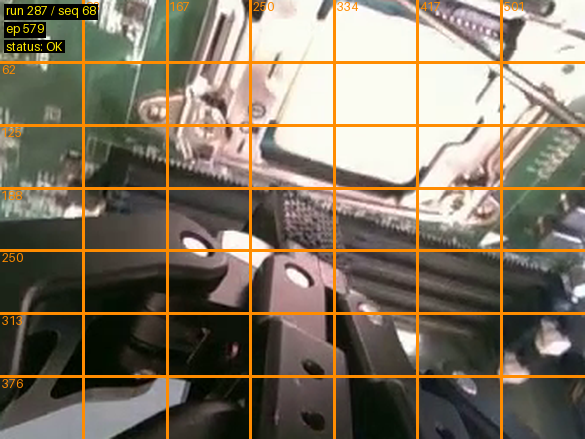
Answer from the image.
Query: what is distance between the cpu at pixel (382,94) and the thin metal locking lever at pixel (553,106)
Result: 4.0 cm
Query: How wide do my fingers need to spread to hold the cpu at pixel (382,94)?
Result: 4.3 cm
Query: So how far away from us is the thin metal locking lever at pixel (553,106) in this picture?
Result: 15.6 cm
